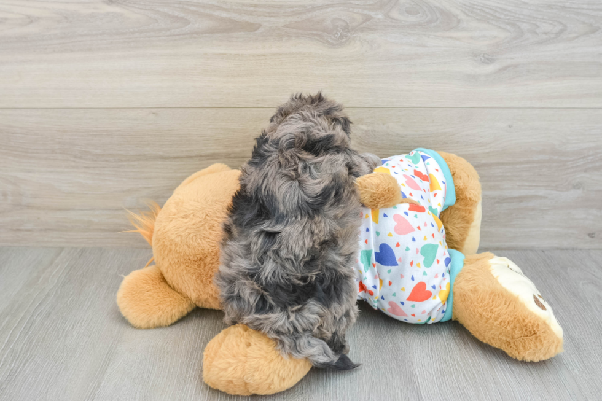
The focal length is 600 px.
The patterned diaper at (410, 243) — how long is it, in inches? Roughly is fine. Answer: 7
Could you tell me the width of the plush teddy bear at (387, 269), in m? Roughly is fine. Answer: 0.19
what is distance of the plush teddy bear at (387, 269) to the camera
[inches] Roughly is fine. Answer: 24
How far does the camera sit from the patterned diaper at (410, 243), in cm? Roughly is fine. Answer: 60
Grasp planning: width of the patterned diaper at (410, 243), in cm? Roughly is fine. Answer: 11
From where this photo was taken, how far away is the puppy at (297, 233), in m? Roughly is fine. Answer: 0.53
